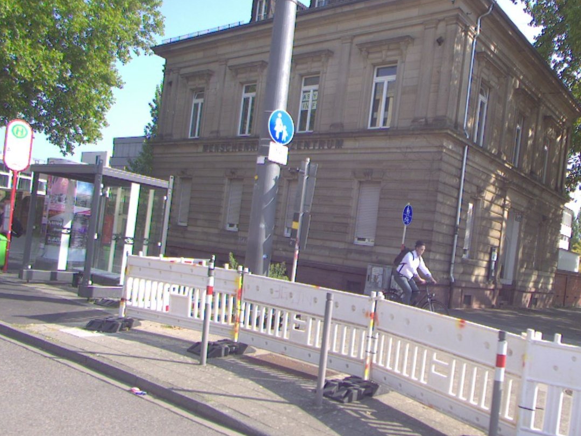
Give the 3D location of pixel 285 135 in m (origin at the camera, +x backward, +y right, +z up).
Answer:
(-9.89, -0.06, 1.42)

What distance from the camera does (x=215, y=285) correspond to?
21.2ft

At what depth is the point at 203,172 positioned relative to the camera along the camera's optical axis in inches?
956

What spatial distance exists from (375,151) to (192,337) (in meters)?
11.3

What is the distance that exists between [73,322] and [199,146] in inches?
648

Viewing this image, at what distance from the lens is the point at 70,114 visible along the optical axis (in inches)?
1299

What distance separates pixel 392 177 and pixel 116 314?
402 inches

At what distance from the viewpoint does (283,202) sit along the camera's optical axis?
68.3 ft

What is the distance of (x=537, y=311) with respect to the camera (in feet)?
69.7

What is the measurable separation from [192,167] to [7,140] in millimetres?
11221

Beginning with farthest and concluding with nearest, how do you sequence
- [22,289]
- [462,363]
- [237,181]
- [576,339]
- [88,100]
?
[88,100], [237,181], [576,339], [22,289], [462,363]

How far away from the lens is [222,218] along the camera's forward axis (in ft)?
76.0

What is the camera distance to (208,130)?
24.7 metres

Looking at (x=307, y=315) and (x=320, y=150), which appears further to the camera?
(x=320, y=150)

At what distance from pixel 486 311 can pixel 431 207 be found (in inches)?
184

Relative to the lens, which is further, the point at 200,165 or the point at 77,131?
the point at 77,131

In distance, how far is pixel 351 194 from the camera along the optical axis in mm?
18336

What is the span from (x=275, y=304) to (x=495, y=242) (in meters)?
14.7

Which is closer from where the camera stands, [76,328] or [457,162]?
[76,328]

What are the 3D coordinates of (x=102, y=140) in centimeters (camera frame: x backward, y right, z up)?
(-3347, -1074, 422)

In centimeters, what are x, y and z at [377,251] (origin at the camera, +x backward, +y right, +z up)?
(-1733, 287, -107)

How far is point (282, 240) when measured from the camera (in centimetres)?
2044

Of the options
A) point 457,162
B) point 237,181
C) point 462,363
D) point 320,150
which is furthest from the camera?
point 237,181
